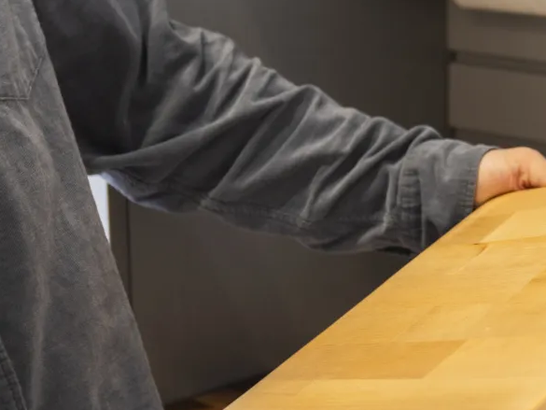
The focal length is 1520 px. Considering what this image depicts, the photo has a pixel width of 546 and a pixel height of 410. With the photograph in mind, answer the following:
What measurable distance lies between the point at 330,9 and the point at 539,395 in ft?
3.15

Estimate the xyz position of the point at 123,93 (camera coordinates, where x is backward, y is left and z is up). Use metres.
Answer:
(-1.21, 0.11, 0.08)

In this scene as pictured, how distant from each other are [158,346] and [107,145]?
0.41m

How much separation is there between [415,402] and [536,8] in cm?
82

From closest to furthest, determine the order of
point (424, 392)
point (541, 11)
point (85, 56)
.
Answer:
point (424, 392) → point (85, 56) → point (541, 11)

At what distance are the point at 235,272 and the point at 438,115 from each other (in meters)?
0.34

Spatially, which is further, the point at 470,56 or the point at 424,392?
the point at 470,56

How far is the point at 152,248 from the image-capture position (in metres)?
1.57

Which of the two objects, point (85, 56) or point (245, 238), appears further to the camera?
point (245, 238)

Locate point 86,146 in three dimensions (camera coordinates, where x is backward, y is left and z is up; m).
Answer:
(-1.24, 0.14, 0.05)

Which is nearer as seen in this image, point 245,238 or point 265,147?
point 265,147

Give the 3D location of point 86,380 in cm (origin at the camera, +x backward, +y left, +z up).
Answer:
(-101, 12, -11)

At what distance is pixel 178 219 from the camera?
1590 mm

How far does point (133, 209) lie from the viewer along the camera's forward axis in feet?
5.08

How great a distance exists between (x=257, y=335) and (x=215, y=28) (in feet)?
1.14

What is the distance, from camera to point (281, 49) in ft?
5.43

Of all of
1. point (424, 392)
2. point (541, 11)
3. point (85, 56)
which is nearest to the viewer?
point (424, 392)

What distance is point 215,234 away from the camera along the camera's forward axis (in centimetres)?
163

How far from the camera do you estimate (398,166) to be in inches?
47.0

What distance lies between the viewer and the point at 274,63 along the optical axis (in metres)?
1.65

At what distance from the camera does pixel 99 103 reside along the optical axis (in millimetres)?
1221

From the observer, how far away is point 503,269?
1.01 metres

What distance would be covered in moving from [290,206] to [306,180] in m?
0.02
